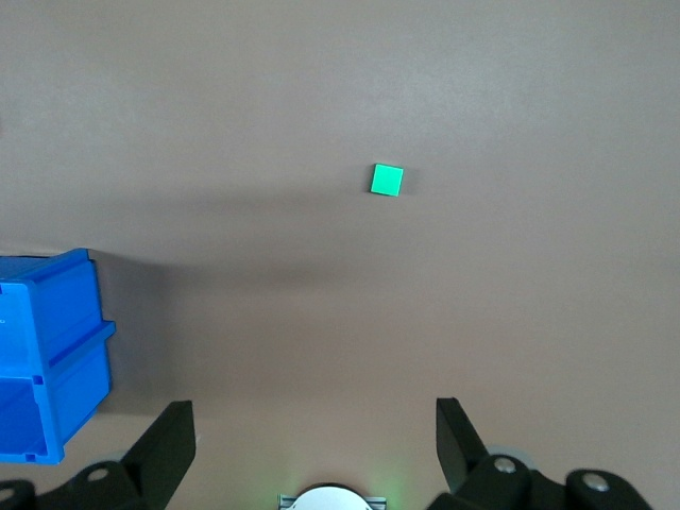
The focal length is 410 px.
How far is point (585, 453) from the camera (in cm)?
64.6
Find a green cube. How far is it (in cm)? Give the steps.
Position in the image: (388, 175)
Edges: (373, 177), (401, 183)
Size in pixels = √((401 − 373)² + (183 − 177)²) = 29 px
Actual size ≈ 3.6 cm
Depth = focal length × actual size / size in pixels = 410 × 3.6 / 29 = 50.9 cm
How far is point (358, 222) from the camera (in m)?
0.567
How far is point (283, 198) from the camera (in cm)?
56.3
